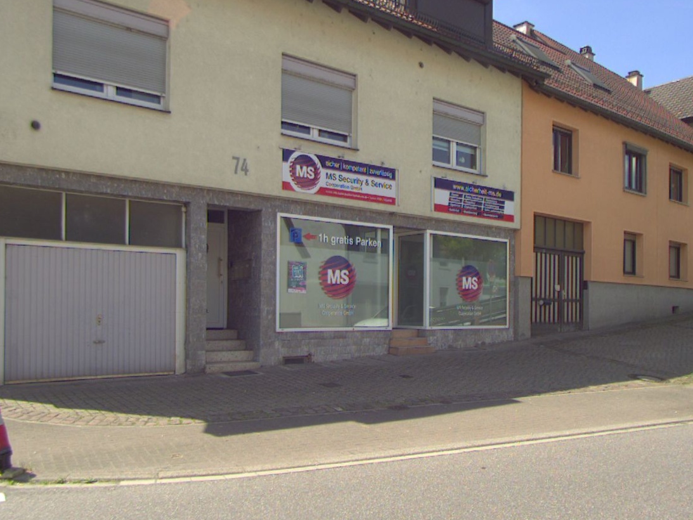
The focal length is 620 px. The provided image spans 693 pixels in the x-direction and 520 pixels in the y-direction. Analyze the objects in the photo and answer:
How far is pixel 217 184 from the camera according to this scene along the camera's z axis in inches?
442

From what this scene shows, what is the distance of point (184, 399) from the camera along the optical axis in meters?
8.45

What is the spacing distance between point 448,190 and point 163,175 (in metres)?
6.94

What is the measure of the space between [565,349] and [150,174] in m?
10.3

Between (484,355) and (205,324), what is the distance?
234 inches

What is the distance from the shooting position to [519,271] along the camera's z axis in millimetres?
16495

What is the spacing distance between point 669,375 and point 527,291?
4.84m

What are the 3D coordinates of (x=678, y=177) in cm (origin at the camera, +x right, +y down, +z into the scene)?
(1210, -284, 2347)

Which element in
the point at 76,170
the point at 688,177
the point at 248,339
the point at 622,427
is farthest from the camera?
the point at 688,177

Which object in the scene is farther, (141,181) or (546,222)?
(546,222)

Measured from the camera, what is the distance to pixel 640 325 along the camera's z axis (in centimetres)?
1861

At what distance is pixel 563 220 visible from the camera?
18.5 meters

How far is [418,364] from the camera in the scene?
12100 mm

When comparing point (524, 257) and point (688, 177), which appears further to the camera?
point (688, 177)

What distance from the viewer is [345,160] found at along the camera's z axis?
1288 centimetres

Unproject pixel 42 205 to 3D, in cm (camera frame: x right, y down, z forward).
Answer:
(-478, -82, 971)

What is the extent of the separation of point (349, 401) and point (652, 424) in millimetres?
4026

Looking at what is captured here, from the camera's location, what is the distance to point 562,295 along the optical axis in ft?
59.8

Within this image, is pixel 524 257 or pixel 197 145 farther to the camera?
pixel 524 257

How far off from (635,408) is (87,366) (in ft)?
28.0

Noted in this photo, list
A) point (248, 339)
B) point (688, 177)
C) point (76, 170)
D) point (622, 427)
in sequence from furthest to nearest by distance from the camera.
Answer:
point (688, 177), point (248, 339), point (76, 170), point (622, 427)

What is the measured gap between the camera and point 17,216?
9456 millimetres

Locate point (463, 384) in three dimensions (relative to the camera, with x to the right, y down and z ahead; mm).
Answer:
(1966, 2030, 10566)
